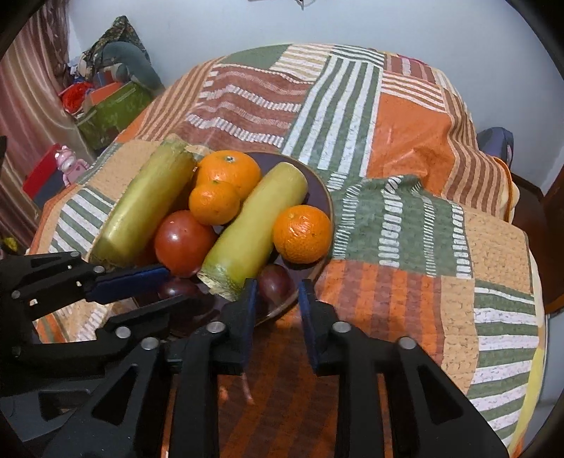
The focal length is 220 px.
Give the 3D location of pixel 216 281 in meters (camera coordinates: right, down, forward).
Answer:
(-0.034, 0.028, 0.121)

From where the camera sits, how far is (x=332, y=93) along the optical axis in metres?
0.264

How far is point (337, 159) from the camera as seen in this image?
0.229 m

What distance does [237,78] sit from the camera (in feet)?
0.899

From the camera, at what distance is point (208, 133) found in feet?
0.824

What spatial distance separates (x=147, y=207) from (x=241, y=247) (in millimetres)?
70

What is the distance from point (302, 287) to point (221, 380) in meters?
0.080

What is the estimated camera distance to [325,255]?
136 mm

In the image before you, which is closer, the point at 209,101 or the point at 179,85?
the point at 209,101

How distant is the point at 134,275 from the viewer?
0.107 m

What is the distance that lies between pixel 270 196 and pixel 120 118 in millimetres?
1395

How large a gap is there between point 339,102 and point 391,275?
0.241 m

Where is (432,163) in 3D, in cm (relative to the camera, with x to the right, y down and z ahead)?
(17.4, -7.8, 18.6)

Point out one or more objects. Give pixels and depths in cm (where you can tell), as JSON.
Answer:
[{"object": "patchwork bedspread", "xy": [405, 122], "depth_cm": 21.3}, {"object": "blue bag", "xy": [497, 141]}]

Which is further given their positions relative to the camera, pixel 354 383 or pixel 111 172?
pixel 111 172

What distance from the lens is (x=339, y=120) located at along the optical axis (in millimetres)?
240

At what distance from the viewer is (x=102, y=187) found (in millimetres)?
251

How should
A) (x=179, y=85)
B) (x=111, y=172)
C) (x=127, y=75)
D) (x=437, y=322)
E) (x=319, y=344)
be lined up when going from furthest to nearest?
(x=127, y=75)
(x=179, y=85)
(x=111, y=172)
(x=437, y=322)
(x=319, y=344)
